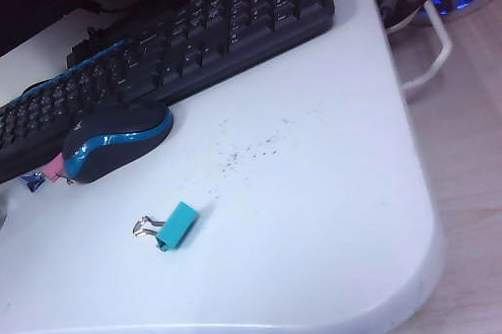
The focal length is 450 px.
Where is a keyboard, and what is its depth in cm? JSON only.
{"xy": [272, 8], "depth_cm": 35.4}
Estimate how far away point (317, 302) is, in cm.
18.0
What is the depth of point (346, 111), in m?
0.256
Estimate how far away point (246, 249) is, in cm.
22.0
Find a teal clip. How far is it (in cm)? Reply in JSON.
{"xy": [177, 227], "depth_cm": 24.3}
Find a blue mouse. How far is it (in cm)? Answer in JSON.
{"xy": [114, 134], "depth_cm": 33.9}
